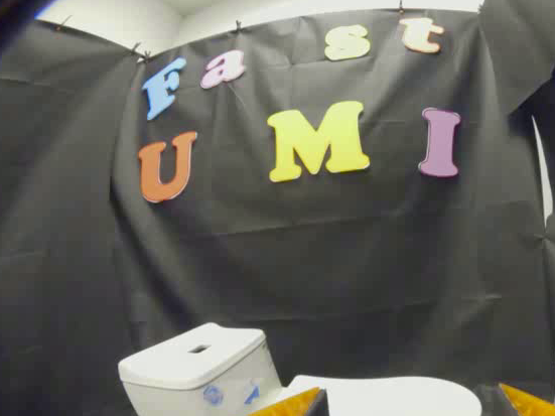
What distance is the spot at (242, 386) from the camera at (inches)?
Approximately 23.5 inches.
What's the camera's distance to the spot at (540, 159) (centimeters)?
Estimated at 86.9 centimeters.
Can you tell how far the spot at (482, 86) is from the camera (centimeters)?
It's about 107.0 centimeters away.
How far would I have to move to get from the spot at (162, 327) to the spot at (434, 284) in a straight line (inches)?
Approximately 50.8 inches.
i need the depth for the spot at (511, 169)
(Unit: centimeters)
94.7 centimeters from the camera.
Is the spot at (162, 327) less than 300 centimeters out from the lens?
yes
